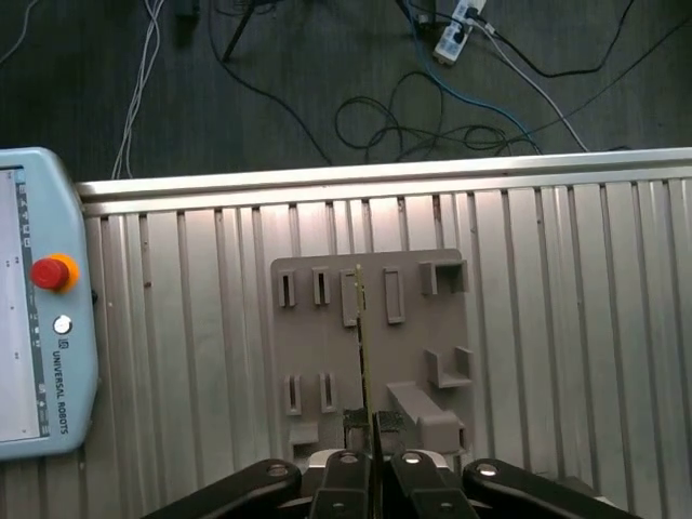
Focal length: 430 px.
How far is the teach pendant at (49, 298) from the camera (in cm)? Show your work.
Real span ≈ 29.2 cm
Endpoints: (49, 150), (49, 454)
Span in pixels = 454 - 150 = 304 px
Distance = focal length * real span / span in pixels = 430 * 29.2 / 304 = 41.3 cm
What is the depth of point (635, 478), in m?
0.483
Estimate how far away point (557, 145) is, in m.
1.371
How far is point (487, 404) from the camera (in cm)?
47.5
